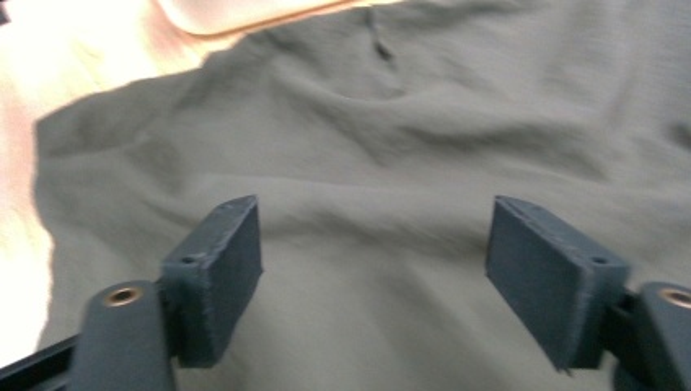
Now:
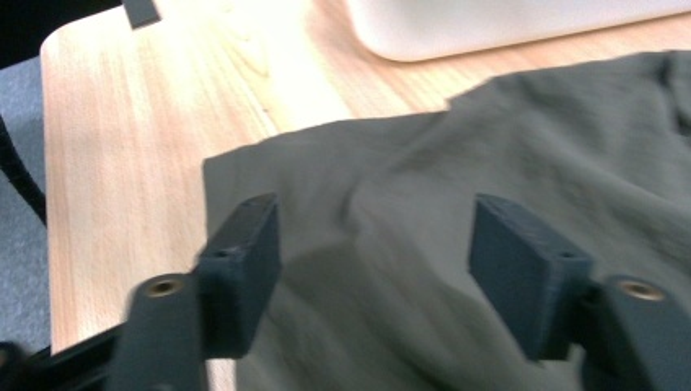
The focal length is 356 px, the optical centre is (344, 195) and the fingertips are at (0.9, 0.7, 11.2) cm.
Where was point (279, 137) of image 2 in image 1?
[95, 97]
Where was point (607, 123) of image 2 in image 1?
[330, 56]
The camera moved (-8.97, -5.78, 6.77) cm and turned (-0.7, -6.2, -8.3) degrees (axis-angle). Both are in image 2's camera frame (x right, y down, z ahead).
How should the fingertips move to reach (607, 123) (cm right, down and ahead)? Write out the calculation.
In image 1: (330, 56)
Lens distortion: small
With the camera's turn undone = (330, 56) rotated by (0.7, 6.2, 8.3) degrees = (389, 53)
Disparity in x = 389 − 607 = -218 px
Pixels from centre = 389 − 344 = 45 px
Depth = (focal length × move right − pixels from centre × move ahead) ÷ disparity = (356 × (-8.97) − 45 × 6.77) ÷ (-218) = (-3193.32 − 304.65) ÷ (-218) = -3497.97 ÷ (-218) = 16.0 cm
Right of the camera = (x − centre x) × depth ÷ focal length = (607 − 344) × 16.0 ÷ 356 = 11.8 cm
Down from the camera = (y − centre y) × depth ÷ focal length = (123 − 195) × 16.0 ÷ 356 = -3.2 cm
From the fingertips = (right, down, depth) − fingertips = (11.8, -3.2, 16.0) − (0.9, 0.7, 11.2) = (10.9, -3.9, 4.8) cm
If I closed now, would that point be between the fingertips? no
